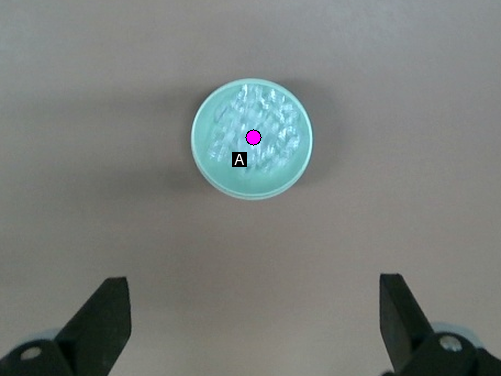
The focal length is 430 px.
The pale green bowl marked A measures 13.5 centimetres across.
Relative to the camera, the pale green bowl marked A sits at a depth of 49.8 centimetres.
